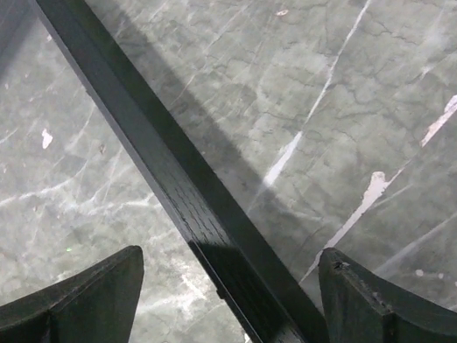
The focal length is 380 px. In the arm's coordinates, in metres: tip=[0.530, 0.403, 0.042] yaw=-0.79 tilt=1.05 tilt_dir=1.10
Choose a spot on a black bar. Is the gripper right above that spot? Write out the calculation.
Black bar: pixel (275, 311)
Spot straight below the gripper: (238, 255)
Offset right in the image ≈ 0.015 m
Offset up in the image ≈ -0.022 m
Image right, in the arm's axes = (cos(yaw), sin(yaw)) = (cos(-0.79), sin(-0.79)) = (0.704, -0.710)
Image up, in the arm's axes = (-sin(yaw), cos(yaw)) = (0.710, 0.704)
Move = offset right × image right + offset up × image up = 0.015 × (0.704, -0.710) + (-0.022) × (0.710, 0.704) = (-0.005, -0.026) m
Goal = tip + move = (0.530, 0.403) + (-0.005, -0.026) = (0.525, 0.377) m
Distance to move = √((-0.005)² + (-0.026)²) = 0.026 m
Lined up (within 0.02 m)? 0.026 ≥ 0.02, so no
